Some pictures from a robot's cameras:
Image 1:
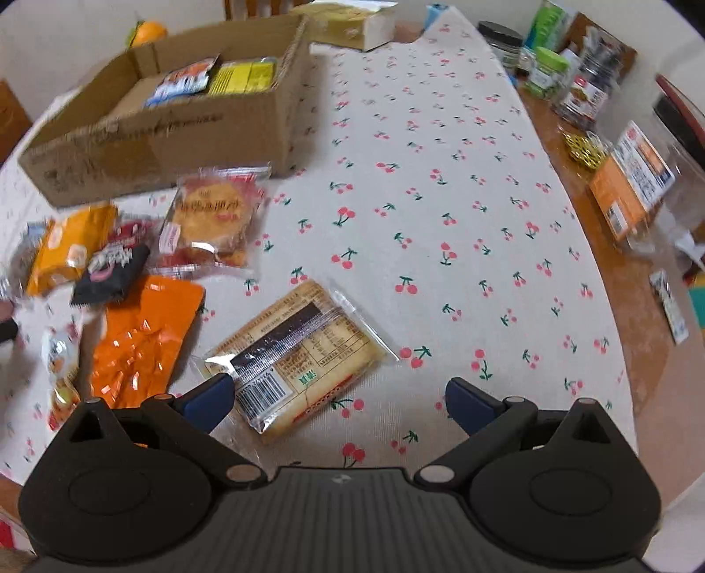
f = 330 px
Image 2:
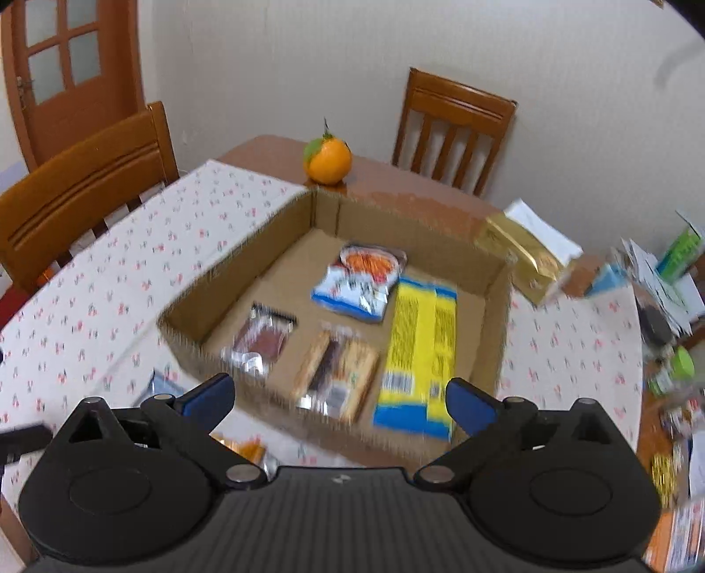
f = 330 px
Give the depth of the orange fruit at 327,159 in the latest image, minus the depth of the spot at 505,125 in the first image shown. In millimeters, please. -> 185
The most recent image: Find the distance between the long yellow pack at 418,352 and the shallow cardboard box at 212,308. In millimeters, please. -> 192
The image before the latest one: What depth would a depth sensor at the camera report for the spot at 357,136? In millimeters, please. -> 261
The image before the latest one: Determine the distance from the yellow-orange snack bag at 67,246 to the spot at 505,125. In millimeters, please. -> 426
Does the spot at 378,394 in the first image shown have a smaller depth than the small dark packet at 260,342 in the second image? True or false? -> true
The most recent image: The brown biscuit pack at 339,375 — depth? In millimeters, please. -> 262
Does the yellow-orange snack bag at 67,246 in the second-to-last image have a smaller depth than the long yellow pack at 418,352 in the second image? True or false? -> true
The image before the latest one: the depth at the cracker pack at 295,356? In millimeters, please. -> 159
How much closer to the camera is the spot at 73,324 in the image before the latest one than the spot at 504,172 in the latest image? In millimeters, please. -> 878
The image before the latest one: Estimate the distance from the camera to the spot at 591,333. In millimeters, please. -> 188
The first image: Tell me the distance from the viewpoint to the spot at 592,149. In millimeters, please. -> 275
